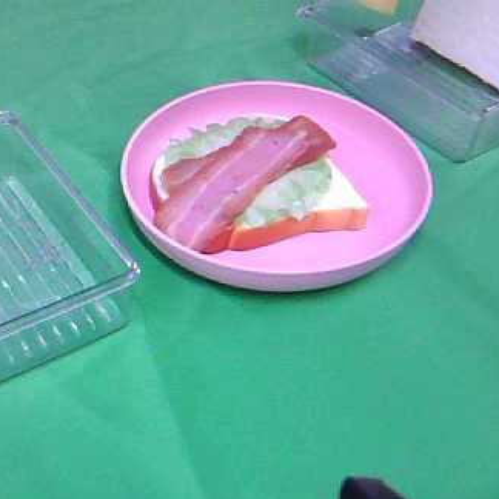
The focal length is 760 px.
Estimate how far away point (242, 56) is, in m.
0.677
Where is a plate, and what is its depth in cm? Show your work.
Position in the image: (376, 153)
Endpoints: (122, 185), (432, 185)
Apparent size = 432 - 122 = 310 px
True size ≈ 20.8 cm
Distance from the camera = focal length · true size / apparent size = 760 · 20.8 / 310 = 51.0 cm
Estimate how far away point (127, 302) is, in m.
0.451
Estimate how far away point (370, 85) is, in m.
0.618
